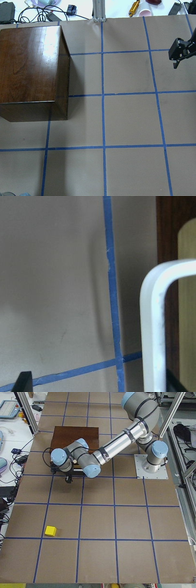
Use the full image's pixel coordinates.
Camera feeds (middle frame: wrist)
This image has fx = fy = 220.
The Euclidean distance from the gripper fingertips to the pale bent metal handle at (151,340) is 50 mm.
